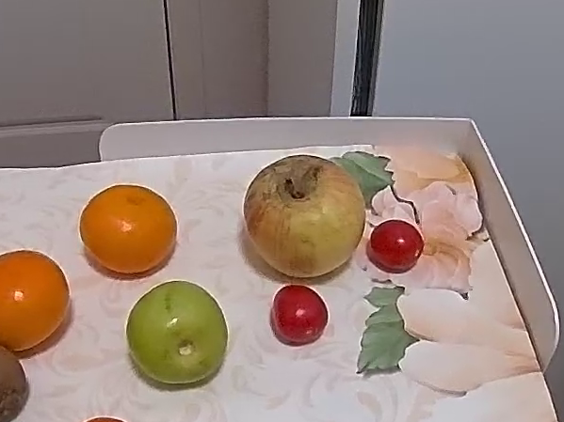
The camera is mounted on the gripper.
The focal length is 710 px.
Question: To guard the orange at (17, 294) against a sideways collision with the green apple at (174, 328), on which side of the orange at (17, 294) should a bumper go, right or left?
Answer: right

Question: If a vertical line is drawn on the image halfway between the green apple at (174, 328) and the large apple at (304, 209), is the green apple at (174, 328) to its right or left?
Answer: left

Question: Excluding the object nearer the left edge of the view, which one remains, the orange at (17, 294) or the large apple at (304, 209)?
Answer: the large apple

